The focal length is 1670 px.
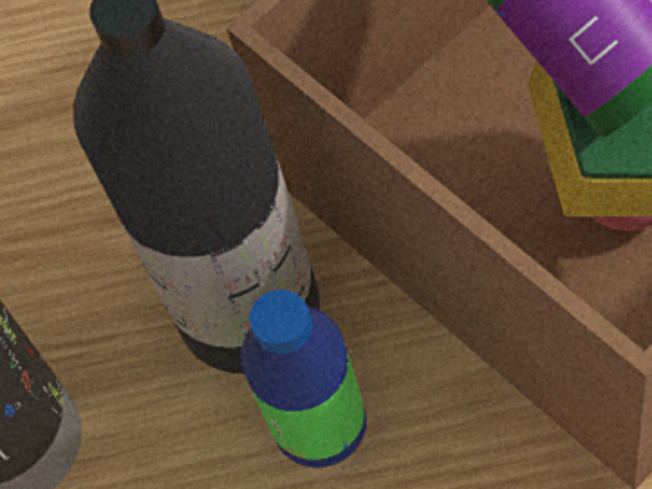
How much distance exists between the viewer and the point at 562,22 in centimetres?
85.0

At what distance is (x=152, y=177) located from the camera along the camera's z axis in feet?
2.61

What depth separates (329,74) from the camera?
1003mm

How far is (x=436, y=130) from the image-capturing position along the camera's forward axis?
1059 mm

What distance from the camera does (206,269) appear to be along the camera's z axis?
0.88 metres

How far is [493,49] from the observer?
42.55 inches
